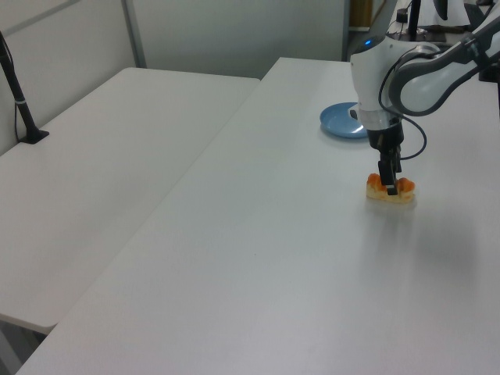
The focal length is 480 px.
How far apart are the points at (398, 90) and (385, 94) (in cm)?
10.1
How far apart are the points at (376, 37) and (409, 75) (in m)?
0.141
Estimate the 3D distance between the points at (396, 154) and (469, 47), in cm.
30.5
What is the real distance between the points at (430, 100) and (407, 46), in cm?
14.1
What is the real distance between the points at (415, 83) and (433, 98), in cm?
4.4
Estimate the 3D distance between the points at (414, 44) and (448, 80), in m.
0.138
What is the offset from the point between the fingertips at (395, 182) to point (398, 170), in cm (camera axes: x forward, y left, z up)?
2.8, -1.6, 2.9
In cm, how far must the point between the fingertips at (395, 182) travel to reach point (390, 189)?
6.1
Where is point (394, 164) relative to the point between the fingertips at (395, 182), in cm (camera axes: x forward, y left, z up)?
-6.7, 2.2, 3.9
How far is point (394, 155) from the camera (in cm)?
106.4
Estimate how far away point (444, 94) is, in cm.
85.6
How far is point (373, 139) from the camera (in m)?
1.043
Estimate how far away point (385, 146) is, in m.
1.038
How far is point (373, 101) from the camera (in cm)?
98.2
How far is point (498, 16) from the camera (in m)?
0.789
